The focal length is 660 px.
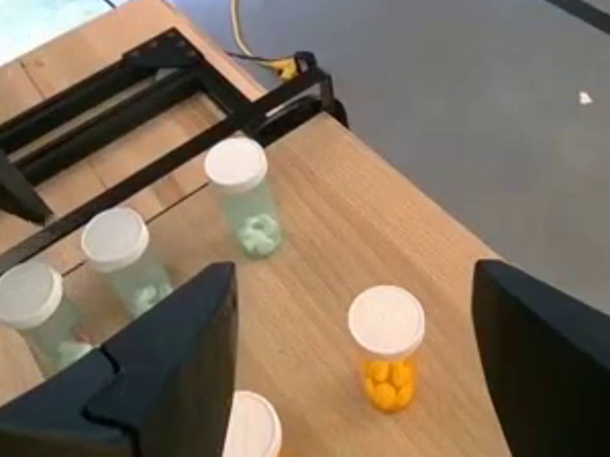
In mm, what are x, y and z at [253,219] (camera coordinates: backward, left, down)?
(-309, 24, -5)

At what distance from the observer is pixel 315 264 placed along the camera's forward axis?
1.058 feet

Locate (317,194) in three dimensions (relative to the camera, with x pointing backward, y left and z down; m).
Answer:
(-0.347, -0.006, -0.018)

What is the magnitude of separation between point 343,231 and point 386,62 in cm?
162.5

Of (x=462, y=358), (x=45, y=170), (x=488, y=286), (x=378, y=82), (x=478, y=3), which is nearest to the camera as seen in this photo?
(x=488, y=286)

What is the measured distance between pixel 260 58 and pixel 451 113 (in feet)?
1.992

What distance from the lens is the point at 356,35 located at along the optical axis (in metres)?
1.954

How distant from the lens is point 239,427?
217 mm

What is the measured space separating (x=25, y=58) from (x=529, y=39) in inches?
60.67

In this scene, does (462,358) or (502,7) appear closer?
(462,358)

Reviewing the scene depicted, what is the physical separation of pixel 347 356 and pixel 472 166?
4.561 feet

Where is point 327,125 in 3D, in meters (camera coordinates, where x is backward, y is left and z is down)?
(-0.373, -0.013, -0.059)

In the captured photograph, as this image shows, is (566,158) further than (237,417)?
Yes

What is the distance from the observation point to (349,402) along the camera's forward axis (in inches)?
11.09

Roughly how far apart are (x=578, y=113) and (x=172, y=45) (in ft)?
4.367

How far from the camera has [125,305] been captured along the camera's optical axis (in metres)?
0.314

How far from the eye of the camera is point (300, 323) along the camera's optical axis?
305 millimetres

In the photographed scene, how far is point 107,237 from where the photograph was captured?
269 millimetres

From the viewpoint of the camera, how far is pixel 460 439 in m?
0.270

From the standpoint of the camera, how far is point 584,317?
0.083 m

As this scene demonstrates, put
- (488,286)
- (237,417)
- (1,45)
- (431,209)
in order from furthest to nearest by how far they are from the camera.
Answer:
(1,45)
(431,209)
(237,417)
(488,286)
